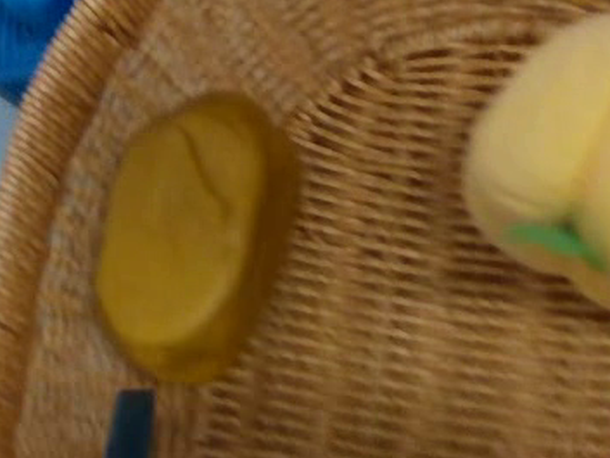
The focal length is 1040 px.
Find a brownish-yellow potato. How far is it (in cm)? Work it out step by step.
Location: (187, 237)
Edge pixels: (146, 371), (238, 95)
Apparent size = √((238 − 146)² + (371 − 95)²) = 291 px
Actual size ≈ 9.2 cm
Depth = focal length × actual size / apparent size = 1040 × 9.2 / 291 = 32.9 cm
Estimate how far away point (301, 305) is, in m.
0.35
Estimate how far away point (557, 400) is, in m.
0.31
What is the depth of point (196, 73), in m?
0.35
